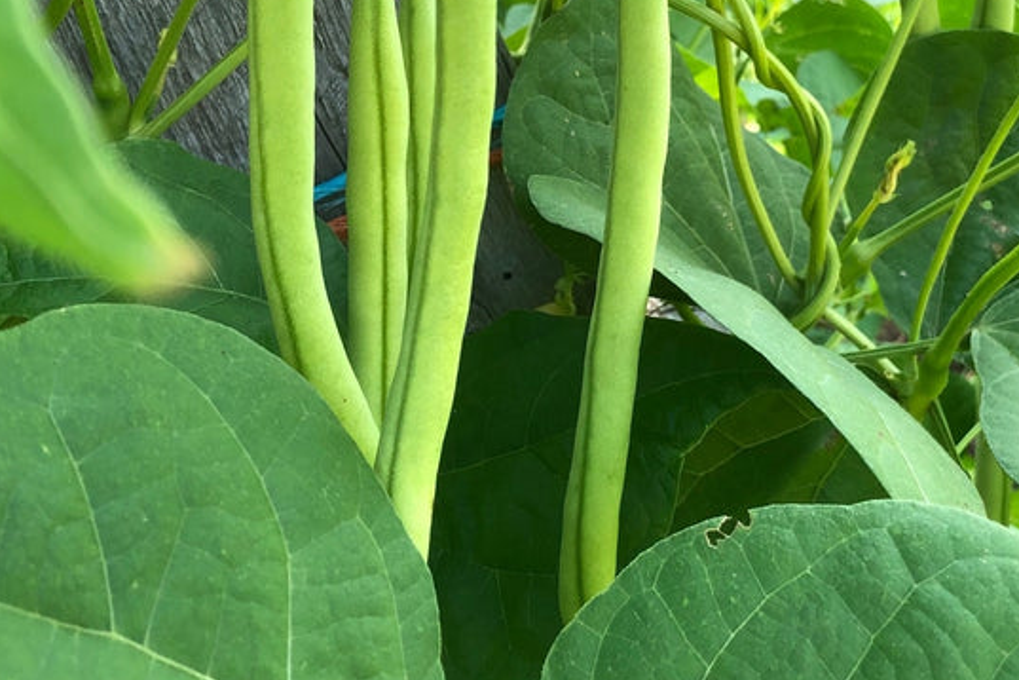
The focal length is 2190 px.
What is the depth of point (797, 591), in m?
0.32
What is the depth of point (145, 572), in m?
0.29
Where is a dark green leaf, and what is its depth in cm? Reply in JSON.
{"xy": [790, 358], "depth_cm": 35.4}
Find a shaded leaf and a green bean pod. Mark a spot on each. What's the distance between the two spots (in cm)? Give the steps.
Shaded leaf: at (537, 473), depth ≈ 39.9 cm
Green bean pod: at (456, 88), depth ≈ 31.1 cm
Gap in the image plane ≈ 6.8 cm
Depth gap = 39.9 − 31.1 = 8.8 cm
Total distance = √(gap in the image plane² + depth gap²) = √(6.8² + 8.8²) = 11.1 cm
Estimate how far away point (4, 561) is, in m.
0.29
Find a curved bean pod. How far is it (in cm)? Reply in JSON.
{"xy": [285, 86], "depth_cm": 31.3}
